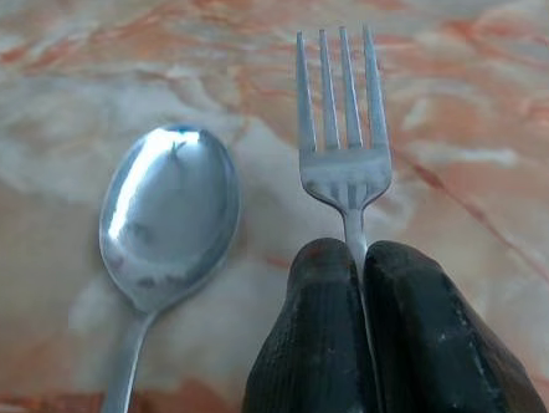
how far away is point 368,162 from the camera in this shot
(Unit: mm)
128 mm
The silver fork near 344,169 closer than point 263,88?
Yep
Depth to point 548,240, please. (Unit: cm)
13.5 cm
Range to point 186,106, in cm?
18.9 cm
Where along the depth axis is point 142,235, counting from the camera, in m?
0.130 m
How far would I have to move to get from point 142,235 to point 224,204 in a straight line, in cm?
2.3 cm
